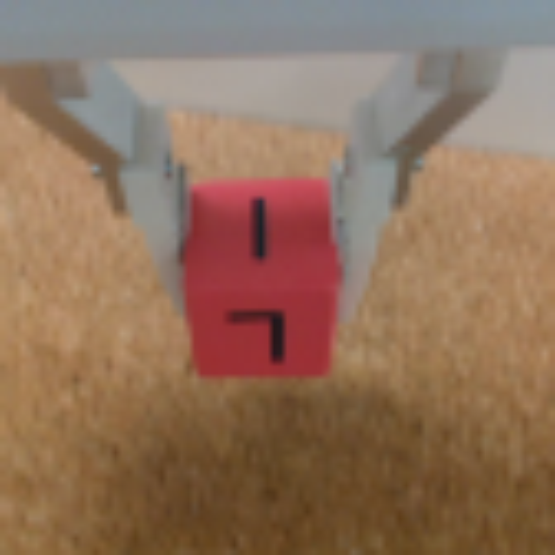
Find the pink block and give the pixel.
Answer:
[267,280]

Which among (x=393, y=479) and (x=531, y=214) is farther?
(x=531, y=214)

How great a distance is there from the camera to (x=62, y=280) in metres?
0.30

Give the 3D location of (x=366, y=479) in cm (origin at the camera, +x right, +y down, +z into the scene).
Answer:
(3.0, 7.2, 25.0)

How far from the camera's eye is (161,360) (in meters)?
0.28

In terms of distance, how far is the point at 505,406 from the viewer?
269mm

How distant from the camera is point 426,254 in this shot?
12.47 inches

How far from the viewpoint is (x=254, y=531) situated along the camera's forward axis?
0.24m

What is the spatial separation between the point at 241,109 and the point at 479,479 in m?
0.21

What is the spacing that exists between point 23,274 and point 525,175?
24.5cm

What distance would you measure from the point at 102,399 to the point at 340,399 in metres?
0.09

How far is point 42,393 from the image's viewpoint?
0.27m

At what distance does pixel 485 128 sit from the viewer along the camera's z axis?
1.167 ft

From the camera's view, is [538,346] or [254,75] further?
[254,75]

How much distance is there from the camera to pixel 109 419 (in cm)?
26.1

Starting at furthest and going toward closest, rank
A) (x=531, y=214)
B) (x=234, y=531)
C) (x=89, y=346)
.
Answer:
(x=531, y=214), (x=89, y=346), (x=234, y=531)

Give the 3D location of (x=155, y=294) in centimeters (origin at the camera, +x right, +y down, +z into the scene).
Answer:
(-5.5, 0.7, 29.7)

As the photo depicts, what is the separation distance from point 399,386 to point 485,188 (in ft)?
0.41
